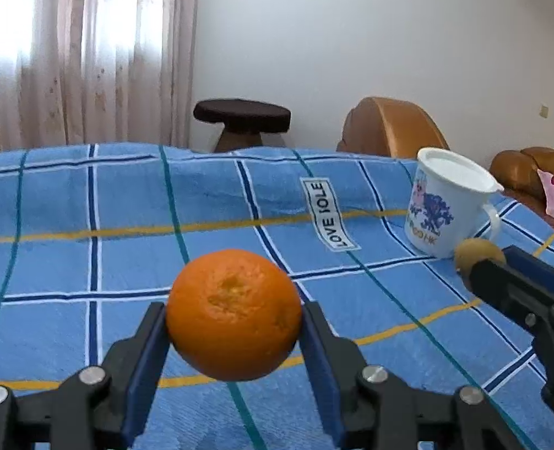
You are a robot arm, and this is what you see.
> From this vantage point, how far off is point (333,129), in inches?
I'd say 94.0 in.
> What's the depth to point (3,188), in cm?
The camera is 25.0 cm from point (3,188).
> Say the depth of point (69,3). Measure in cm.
About 94.6 cm from the camera.
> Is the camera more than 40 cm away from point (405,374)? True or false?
false
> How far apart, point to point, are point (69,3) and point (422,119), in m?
My estimate is 1.545 m.
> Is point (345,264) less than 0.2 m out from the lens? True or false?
false
